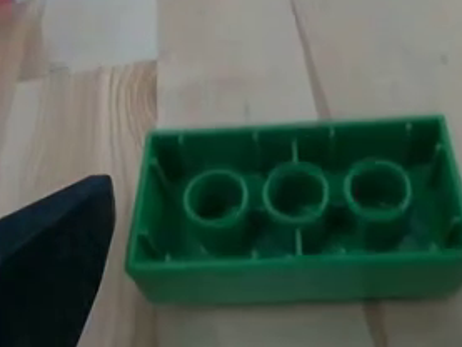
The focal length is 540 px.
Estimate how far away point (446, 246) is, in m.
0.104
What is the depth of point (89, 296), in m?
0.095
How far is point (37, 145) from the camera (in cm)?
14.8
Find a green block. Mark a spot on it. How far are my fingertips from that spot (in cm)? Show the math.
Where the fingertips would meet: at (322, 201), depth ~ 11.0 cm
Green block: at (296, 212), depth ~ 11.2 cm
Ahead = object depth - fingertip depth = 11.2 - 11.0 = 0.2 cm
Right of the fingertips ~ -0.5 cm
Down from the fingertips ~ 0.3 cm
Straight-line distance = sqrt(ahead**2 + right**2 + down**2) = sqrt(0.2**2 + (-0.5)**2 + 0.3**2) = 0.6 cm
